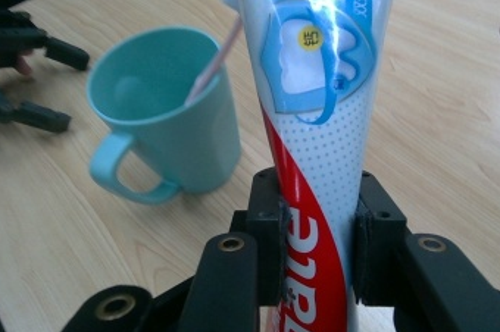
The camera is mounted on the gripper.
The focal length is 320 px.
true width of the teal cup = 3 inches
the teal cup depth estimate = 8 inches
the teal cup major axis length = 5 inches
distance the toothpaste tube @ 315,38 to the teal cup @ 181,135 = 6 inches
